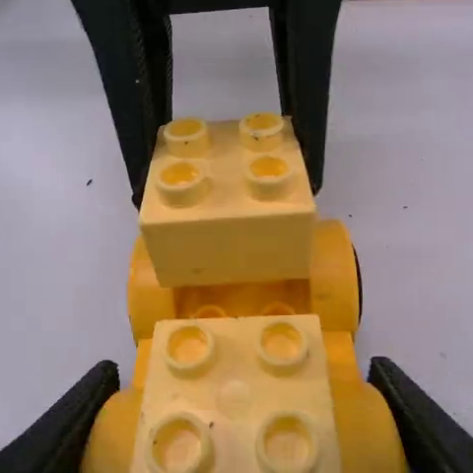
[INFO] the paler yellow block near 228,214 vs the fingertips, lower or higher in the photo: higher
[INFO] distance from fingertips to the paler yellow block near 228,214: 45 millimeters
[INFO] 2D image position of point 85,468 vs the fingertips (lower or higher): lower
